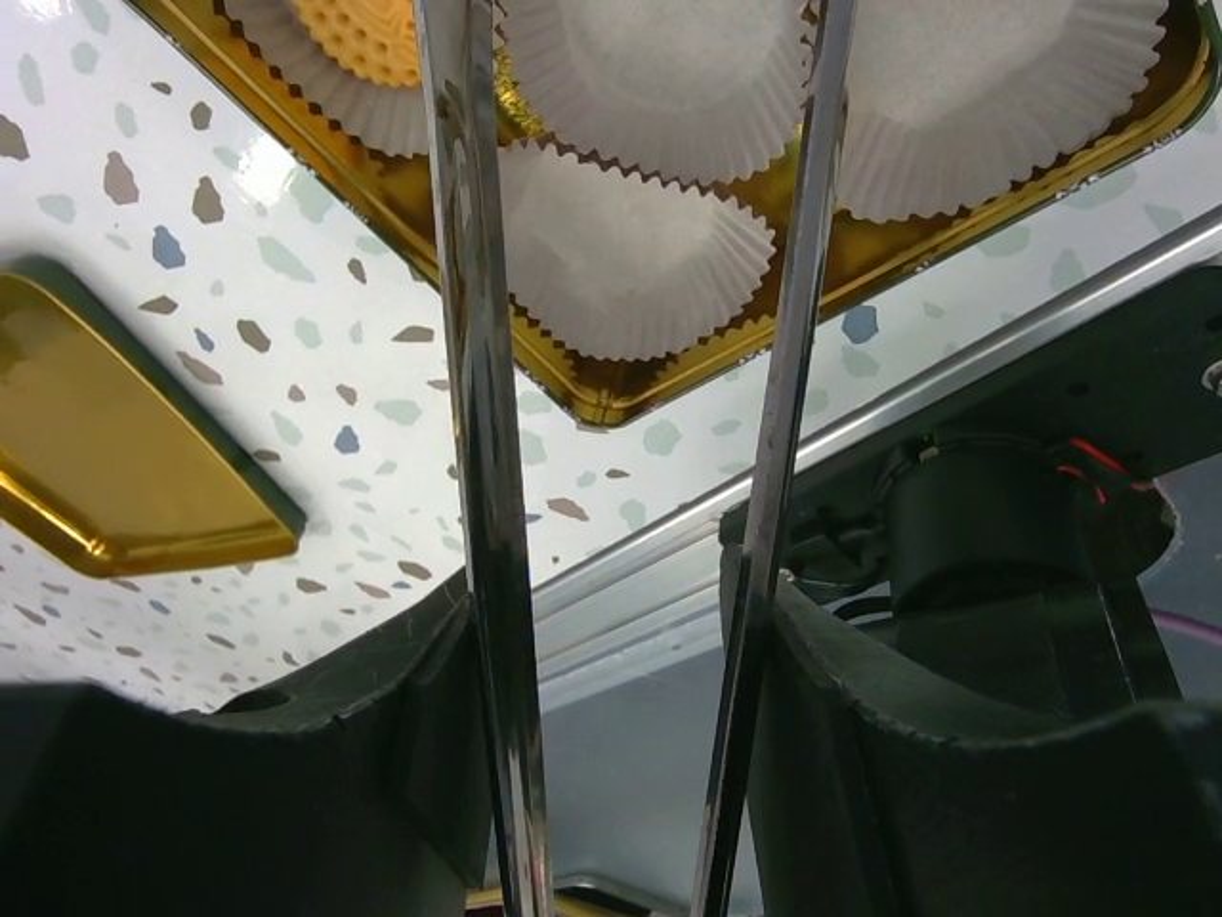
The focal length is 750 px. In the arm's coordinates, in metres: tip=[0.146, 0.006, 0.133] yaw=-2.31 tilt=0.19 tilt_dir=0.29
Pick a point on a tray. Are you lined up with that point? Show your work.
Tray: at (604, 392)
Spot straight below the gripper: (685, 255)
Offset right in the picture ≈ -0.021 m
Offset up in the picture ≈ -0.033 m
Picture right, in the arm's axes = (cos(yaw), sin(yaw)) = (cos(-2.31), sin(-2.31)) = (-0.674, -0.739)
Picture up, in the arm's axes = (-sin(yaw), cos(yaw)) = (0.739, -0.674)
Move = offset right × picture right + offset up × picture up = -0.021 × (-0.674, -0.739) + (-0.033) × (0.739, -0.674) = (-0.010, 0.038) m
Target = tip + move = (0.146, 0.006) + (-0.010, 0.038) = (0.136, 0.044) m
Distance to move = √((-0.010)² + 0.038²) = 0.039 m
Lined up (within 0.02 m)? 0.039 ≥ 0.02, so no
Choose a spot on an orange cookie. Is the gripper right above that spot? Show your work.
Orange cookie: at (367, 37)
Spot straight below the gripper: (685, 255)
Offset right in the picture ≈ -0.085 m
Offset up in the picture ≈ 0.062 m
Picture right, in the arm's axes = (cos(yaw), sin(yaw)) = (cos(-2.31), sin(-2.31)) = (-0.674, -0.739)
Picture up, in the arm's axes = (-sin(yaw), cos(yaw)) = (0.739, -0.674)
Move = offset right × picture right + offset up × picture up = -0.085 × (-0.674, -0.739) + 0.062 × (0.739, -0.674) = (0.103, 0.021) m
Target = tip + move = (0.146, 0.006) + (0.103, 0.021) = (0.249, 0.027) m
Distance to move = √(0.103² + 0.021²) = 0.105 m
Lined up (within 0.02 m)? 0.105 ≥ 0.02, so no
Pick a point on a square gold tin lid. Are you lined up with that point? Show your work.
Square gold tin lid: at (121, 476)
Spot straight below the gripper: (685, 255)
Offset right in the picture ≈ -0.287 m
Offset up in the picture ≈ -0.155 m
Picture right, in the arm's axes = (cos(yaw), sin(yaw)) = (cos(-2.31), sin(-2.31)) = (-0.674, -0.739)
Picture up, in the arm's axes = (-sin(yaw), cos(yaw)) = (0.739, -0.674)
Move = offset right × picture right + offset up × picture up = -0.287 × (-0.674, -0.739) + (-0.155) × (0.739, -0.674) = (0.079, 0.317) m
Target = tip + move = (0.146, 0.006) + (0.079, 0.317) = (0.225, 0.323) m
Distance to move = √(0.079² + 0.317²) = 0.327 m
Lined up (within 0.02 m)? 0.327 ≥ 0.02, so no
